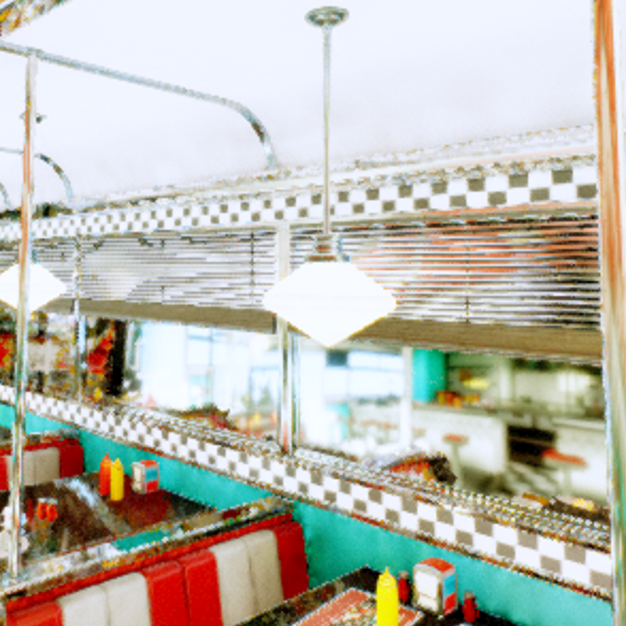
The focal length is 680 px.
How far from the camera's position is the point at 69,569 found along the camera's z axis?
2.65 metres

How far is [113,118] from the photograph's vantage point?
3578mm

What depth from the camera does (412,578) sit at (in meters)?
3.34

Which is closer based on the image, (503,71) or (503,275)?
(503,71)

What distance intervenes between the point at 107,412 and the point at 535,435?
283 cm

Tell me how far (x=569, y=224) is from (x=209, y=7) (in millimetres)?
1634

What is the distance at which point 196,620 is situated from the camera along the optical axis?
3061mm

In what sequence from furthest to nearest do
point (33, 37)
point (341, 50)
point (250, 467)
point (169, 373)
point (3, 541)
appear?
point (169, 373)
point (250, 467)
point (3, 541)
point (341, 50)
point (33, 37)

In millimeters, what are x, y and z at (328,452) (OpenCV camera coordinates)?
(39, 672, 3623)

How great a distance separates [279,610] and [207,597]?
379mm

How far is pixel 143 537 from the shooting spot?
3037mm

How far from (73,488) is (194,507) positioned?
802 mm

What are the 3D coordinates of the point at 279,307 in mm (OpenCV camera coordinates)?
(-117, -25, 2157)

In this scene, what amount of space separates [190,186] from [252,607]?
221 centimetres

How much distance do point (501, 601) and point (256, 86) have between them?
2362 millimetres

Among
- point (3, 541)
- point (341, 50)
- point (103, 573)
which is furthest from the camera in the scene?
point (3, 541)

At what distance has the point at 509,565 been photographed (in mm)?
3048

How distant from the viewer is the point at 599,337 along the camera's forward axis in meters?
2.79

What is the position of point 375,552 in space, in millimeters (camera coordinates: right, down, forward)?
(239, 1069, 3441)

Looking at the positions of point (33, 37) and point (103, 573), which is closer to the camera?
point (33, 37)

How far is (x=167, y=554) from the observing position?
3.07m

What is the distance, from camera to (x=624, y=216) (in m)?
1.24

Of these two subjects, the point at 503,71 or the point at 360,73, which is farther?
the point at 360,73
